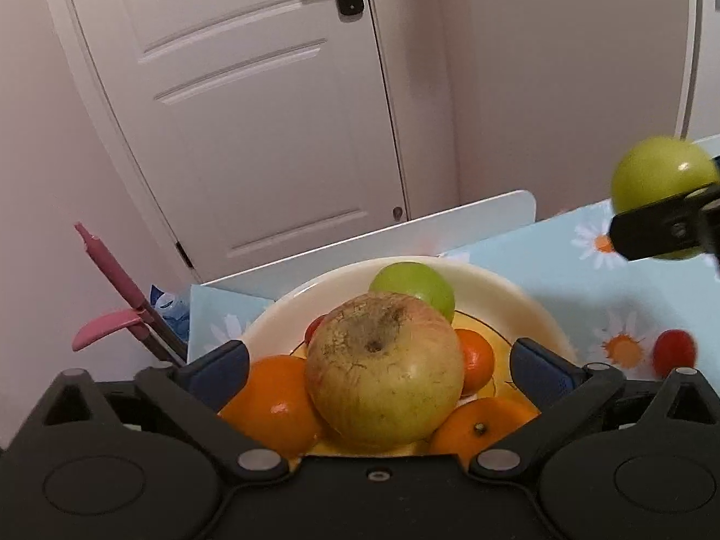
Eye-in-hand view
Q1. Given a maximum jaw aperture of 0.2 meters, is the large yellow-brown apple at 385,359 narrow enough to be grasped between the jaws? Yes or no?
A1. Yes.

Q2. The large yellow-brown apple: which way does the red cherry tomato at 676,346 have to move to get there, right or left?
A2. Left.

